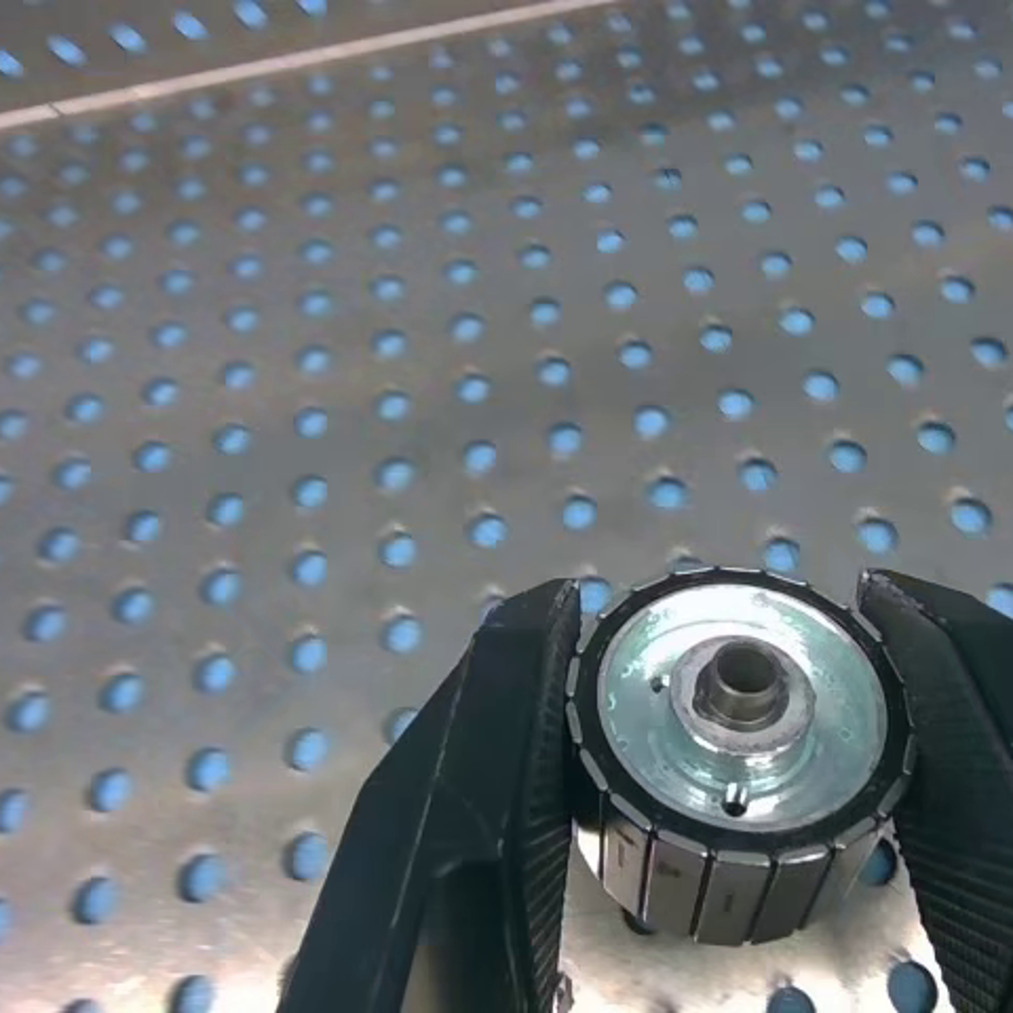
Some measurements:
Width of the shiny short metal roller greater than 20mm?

Yes

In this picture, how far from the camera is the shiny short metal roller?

79mm

